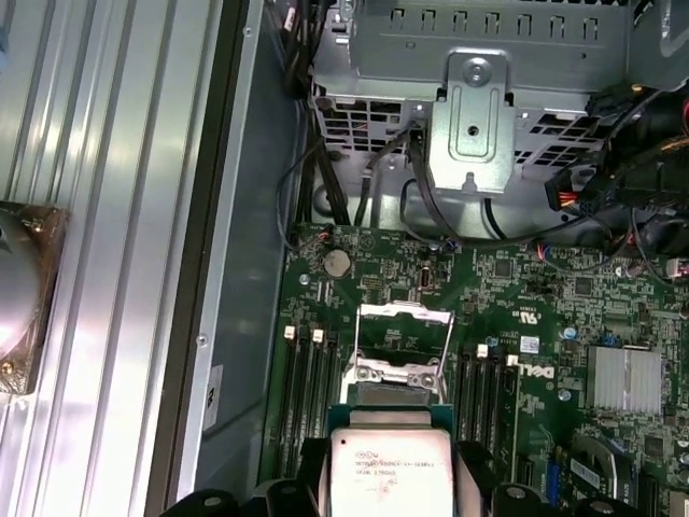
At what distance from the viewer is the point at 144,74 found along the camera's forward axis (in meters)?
0.381

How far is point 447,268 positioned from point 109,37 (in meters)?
0.369

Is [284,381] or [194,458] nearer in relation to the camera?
[194,458]

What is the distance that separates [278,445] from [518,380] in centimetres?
17.4

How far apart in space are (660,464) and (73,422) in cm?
44.5

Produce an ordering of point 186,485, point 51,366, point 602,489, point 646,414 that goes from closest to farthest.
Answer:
point 186,485 < point 602,489 < point 646,414 < point 51,366

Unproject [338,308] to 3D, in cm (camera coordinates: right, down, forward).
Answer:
(-0.3, 3.3, 31.9)

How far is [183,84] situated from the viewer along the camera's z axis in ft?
1.241

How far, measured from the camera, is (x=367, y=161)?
0.348m

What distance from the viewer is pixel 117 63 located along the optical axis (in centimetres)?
38.5

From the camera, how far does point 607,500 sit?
0.336ft

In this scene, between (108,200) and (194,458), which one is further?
(108,200)

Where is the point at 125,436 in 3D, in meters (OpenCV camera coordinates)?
(-0.178, 0.140, 0.345)

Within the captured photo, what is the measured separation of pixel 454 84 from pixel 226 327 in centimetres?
18.8

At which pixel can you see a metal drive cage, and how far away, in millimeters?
[474,120], 245 millimeters

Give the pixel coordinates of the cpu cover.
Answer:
[404,309]

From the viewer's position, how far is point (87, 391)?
13.80 inches

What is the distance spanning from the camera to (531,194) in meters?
0.334

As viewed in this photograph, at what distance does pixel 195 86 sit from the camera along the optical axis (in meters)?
0.377
